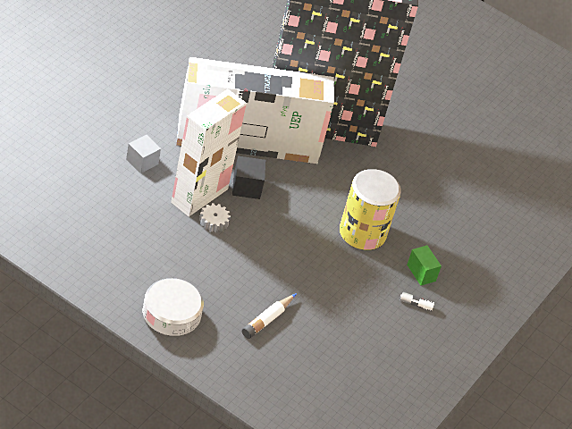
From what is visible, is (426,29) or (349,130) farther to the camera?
(426,29)

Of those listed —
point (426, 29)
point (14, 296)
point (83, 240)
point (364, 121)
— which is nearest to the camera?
point (83, 240)

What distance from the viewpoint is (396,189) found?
267.0 centimetres

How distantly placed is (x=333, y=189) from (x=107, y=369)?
753mm

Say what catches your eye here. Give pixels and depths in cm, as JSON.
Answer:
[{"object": "marker", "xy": [266, 317], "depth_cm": 258.2}, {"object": "battery", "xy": [416, 301], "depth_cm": 265.9}]

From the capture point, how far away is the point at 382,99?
280.4cm

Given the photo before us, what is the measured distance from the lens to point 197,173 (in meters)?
2.641

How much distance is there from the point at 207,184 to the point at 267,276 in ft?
0.553

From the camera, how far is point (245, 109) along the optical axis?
9.011 ft

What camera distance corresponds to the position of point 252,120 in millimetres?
2763

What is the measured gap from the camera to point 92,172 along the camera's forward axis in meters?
2.738

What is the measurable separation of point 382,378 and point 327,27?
0.542 metres

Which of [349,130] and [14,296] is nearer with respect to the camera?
[349,130]

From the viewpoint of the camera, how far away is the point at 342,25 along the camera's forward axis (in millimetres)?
2697

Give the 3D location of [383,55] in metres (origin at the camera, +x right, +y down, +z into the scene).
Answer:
(0.150, -0.243, 2.736)

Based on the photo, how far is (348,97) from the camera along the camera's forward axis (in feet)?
9.205

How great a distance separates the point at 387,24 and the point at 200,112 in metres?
0.323

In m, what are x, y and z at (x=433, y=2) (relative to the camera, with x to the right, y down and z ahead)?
(0.259, -0.375, 3.151)
